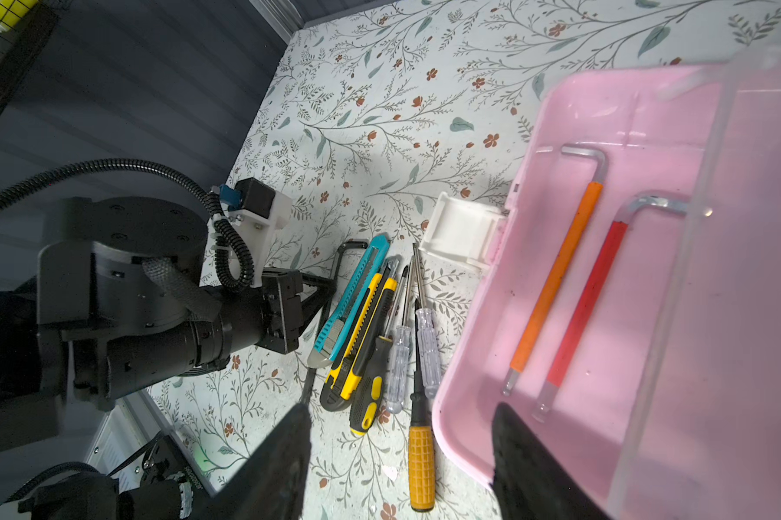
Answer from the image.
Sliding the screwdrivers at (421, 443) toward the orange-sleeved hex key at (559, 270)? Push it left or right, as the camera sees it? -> right
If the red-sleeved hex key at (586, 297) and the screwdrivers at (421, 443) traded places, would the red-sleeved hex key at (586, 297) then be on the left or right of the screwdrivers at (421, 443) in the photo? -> left
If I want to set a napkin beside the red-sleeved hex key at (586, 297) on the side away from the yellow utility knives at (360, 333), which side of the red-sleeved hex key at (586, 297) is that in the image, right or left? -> right
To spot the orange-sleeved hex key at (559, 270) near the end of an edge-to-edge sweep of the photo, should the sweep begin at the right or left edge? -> left
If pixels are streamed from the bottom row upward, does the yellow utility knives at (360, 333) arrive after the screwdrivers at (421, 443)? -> yes
